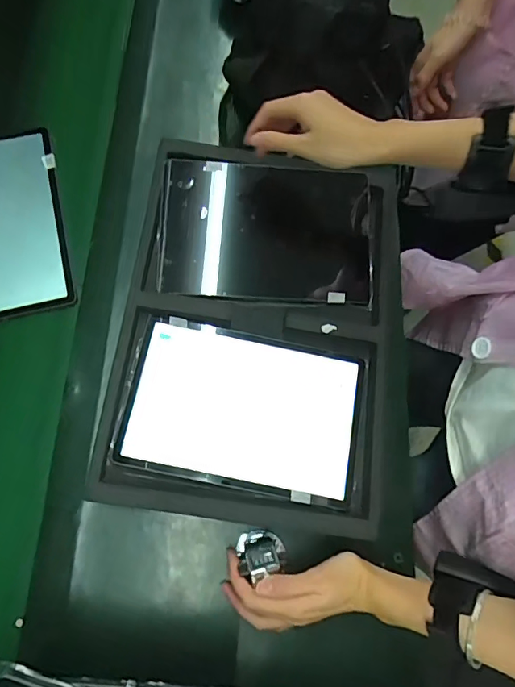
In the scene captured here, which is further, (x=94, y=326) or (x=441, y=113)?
(x=441, y=113)

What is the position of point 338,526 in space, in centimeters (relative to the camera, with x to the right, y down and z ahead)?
(8.0, 18.2, 47.7)

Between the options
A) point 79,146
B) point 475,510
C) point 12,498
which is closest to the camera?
point 475,510

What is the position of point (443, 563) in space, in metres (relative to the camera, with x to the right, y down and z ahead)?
(0.174, 0.205, 0.456)

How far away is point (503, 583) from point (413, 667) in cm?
12.4

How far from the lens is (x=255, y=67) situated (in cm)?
54.7

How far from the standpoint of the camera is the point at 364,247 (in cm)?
75.5

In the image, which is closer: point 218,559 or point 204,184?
point 218,559

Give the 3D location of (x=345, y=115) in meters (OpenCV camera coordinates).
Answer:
(0.082, -0.212, 0.426)

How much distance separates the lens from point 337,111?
42.7cm

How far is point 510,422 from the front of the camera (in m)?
0.388

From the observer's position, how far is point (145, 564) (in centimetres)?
47.7

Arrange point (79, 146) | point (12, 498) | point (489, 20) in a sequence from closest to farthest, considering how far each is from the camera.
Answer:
point (12, 498), point (489, 20), point (79, 146)

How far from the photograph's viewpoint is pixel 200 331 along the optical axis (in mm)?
538

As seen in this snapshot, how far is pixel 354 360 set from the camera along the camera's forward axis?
1.773 feet

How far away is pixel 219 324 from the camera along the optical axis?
1.736ft

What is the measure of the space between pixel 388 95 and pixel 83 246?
1.606 feet

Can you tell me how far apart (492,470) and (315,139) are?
13.26 inches

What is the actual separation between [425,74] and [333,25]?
162 mm

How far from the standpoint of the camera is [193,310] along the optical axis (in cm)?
52.2

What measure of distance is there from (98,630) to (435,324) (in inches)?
20.21

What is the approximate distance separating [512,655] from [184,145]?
0.595 meters

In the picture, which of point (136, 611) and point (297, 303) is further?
point (297, 303)
